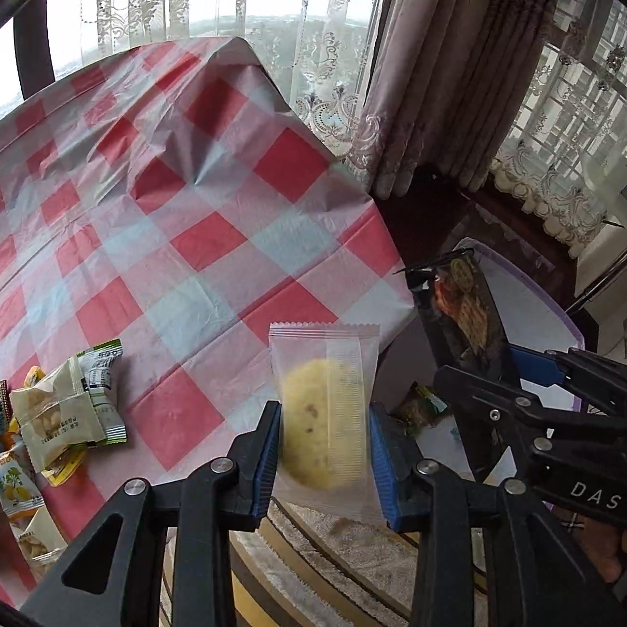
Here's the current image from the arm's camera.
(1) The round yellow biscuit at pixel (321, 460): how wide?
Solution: 31 millimetres.
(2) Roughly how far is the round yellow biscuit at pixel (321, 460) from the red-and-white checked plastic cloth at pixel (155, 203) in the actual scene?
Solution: 302 millimetres.
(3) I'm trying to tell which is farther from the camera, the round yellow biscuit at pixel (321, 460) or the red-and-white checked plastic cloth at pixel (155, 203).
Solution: The red-and-white checked plastic cloth.
